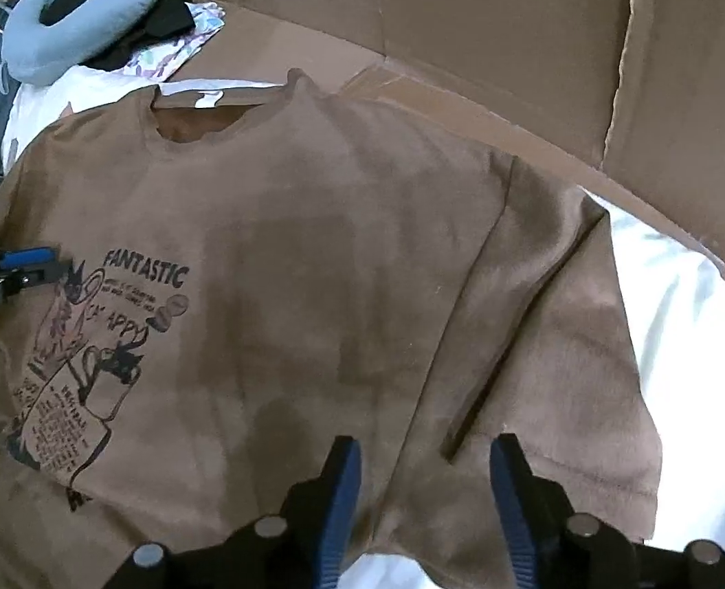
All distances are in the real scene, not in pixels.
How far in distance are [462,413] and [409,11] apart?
0.946ft

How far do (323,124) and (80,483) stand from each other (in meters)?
0.354

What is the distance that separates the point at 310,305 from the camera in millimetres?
263

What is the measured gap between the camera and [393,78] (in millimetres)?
337

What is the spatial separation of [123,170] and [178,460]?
0.912ft

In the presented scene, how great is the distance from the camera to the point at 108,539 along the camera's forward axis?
24.6 cm

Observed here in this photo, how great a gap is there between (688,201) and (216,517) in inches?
13.70

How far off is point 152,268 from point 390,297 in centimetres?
19.3

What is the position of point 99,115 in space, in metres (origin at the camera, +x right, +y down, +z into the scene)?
(-0.315, -0.211, 0.399)

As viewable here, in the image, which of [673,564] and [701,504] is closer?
[673,564]

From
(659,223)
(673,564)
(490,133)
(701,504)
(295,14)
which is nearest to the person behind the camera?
(673,564)

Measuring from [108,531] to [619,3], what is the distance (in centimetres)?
46.3

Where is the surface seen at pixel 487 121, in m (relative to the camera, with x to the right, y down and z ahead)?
(0.088, -0.130, 0.288)

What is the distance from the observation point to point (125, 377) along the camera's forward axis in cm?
28.3

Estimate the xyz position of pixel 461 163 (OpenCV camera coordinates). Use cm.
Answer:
(6.4, -8.9, 27.2)

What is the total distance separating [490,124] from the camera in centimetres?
28.6

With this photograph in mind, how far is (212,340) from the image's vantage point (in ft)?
0.894

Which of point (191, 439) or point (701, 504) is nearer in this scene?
point (701, 504)

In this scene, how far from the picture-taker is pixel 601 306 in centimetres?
20.6

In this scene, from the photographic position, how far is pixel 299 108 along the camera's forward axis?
32.5 cm

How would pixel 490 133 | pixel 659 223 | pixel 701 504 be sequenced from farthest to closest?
pixel 490 133 > pixel 659 223 > pixel 701 504

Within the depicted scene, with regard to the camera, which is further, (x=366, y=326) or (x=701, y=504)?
(x=366, y=326)

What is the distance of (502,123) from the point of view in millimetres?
284
